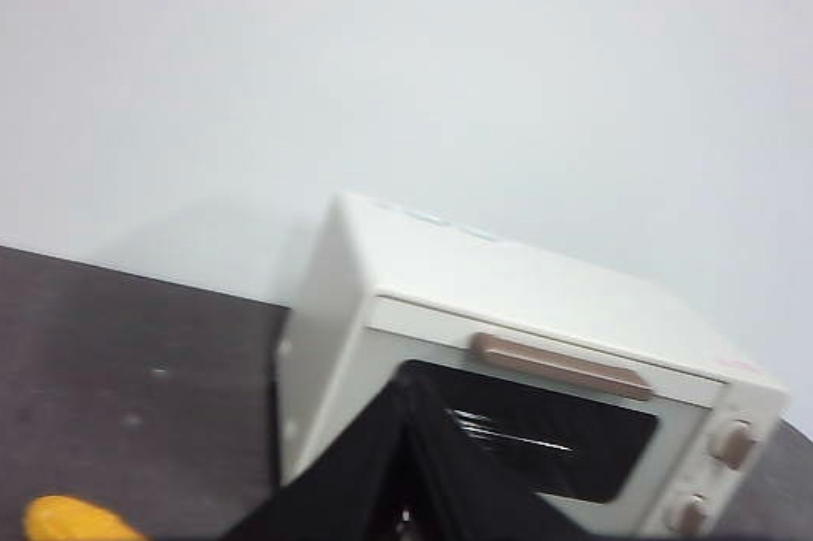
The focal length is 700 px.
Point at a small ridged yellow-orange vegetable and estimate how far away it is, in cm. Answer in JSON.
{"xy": [58, 520], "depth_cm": 41.3}
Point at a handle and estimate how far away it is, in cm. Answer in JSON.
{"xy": [507, 353], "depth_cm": 45.1}
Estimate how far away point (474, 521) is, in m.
0.08
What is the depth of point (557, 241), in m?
0.92
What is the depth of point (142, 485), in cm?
50.7
